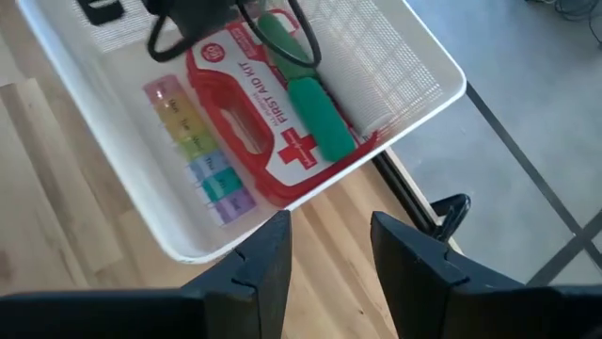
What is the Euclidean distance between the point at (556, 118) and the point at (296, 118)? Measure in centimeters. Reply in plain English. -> As the crow flies, the point at (556, 118) to the point at (296, 118) is 214.1 cm.
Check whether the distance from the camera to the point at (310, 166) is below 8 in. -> No.
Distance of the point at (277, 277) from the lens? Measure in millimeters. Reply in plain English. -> Along the camera's viewing axis, the point at (277, 277) is 77 mm out.
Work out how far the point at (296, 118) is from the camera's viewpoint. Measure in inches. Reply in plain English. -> The depth of the point at (296, 118) is 15.5 in.
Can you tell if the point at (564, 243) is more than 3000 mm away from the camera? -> No.
